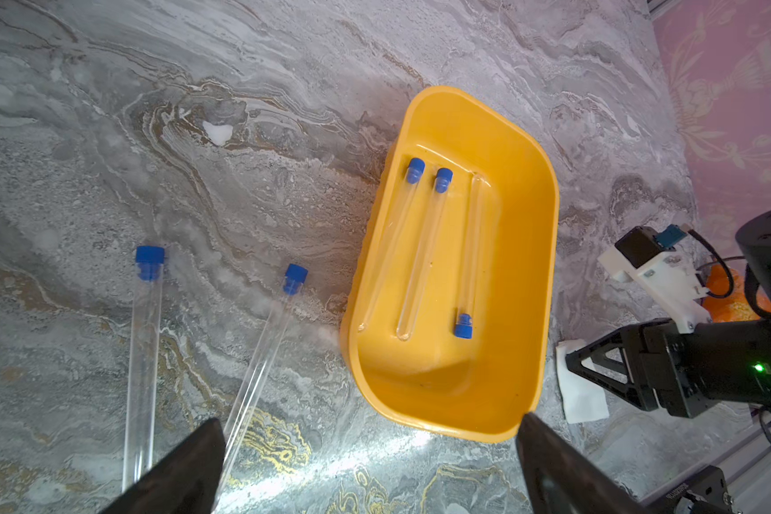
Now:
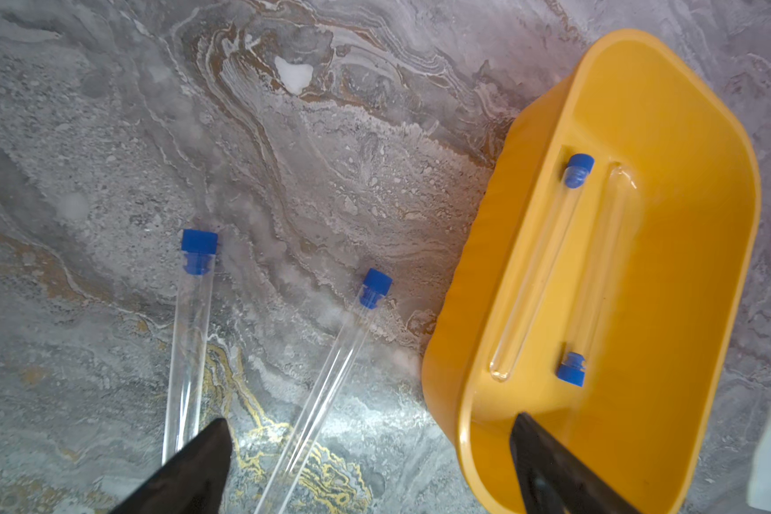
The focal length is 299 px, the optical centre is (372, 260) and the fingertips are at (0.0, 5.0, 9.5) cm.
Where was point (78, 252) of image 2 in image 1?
[51, 273]
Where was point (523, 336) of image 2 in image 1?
[419, 304]
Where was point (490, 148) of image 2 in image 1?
[376, 171]
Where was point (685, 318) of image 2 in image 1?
[528, 274]
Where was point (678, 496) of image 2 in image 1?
[535, 394]
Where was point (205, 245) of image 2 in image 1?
[154, 257]
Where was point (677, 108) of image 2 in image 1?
[491, 131]
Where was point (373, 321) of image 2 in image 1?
[297, 306]
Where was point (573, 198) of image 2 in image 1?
[442, 200]
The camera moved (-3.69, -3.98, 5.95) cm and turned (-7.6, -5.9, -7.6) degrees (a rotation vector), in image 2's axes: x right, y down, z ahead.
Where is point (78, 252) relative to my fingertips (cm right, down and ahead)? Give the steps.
Match in image 1: (51, 273)
Lens distortion: small
Corrected for the turn = (51, 273) rotated by (7.6, 5.9, 7.6) degrees = (111, 197)
Parallax in y = 197 - 252 = -55 px
Pixels from centre = 197 - 260 = -63 px
Depth = (focal length · move down - pixels from centre · move ahead) / parallax = (299 · (-3.98) - (-63) · 5.95) / (-55) = (-1190.02 - (-374.85)) / (-55) = -815.17 / (-55) = 14.8 cm
Right of the camera = (x - centre x) · depth / focal length = (78 - 372) · 14.8 / 299 = -14.6 cm
Down from the camera = (y - centre y) · depth / focal length = (252 - 260) · 14.8 / 299 = -0.4 cm
From the fingertips = (right, down, depth) - fingertips = (-14.6, -0.4, 14.8) - (0.0, 5.0, 9.5) = (-14.6, -5.4, 5.3) cm
Between the fingers? no
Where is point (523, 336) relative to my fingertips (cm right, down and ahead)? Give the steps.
Match in image 1: (419, 304)
Lens distortion: small
Corrected for the turn = (419, 304) rotated by (7.6, 5.9, 7.6) degrees = (447, 273)
Parallax in x = 447 - 523 = -76 px
Pixels from centre = 447 - 372 = 75 px
Depth = (focal length · move right - pixels from centre · move ahead) / parallax = (299 · (-3.69) - 75 · 5.95) / (-76) = (-1103.31 - 446.25) / (-76) = -1549.56 / (-76) = 20.4 cm
Right of the camera ≈ 10.4 cm
Down from the camera ≈ 4.8 cm
From the fingertips = (right, down, depth) - fingertips = (10.4, 4.8, 20.4) - (0.0, 5.0, 9.5) = (10.4, -0.2, 10.9) cm
Between the fingers? no
